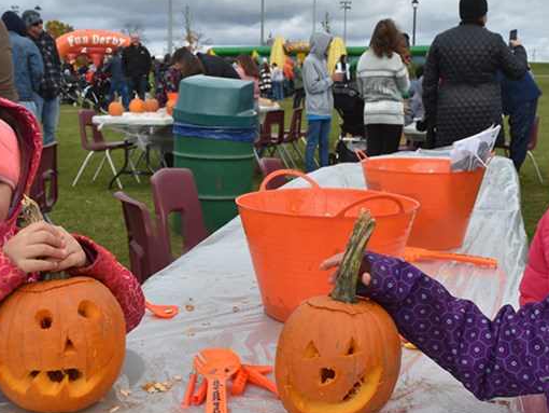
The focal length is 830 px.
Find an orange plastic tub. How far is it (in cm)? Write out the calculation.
Position in the image: (313, 234)
Edges: (251, 258), (417, 202)
Apparent size = √((417 − 251)² + (258 − 202)²) = 175 px
True size ≈ 32.9 cm
Distance = focal length × true size / apparent size = 830 × 32.9 / 175 = 156.0 cm
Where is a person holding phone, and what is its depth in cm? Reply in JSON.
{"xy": [467, 76], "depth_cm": 444.4}
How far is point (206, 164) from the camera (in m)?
4.10
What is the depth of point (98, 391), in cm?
124.9
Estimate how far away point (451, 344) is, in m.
1.32
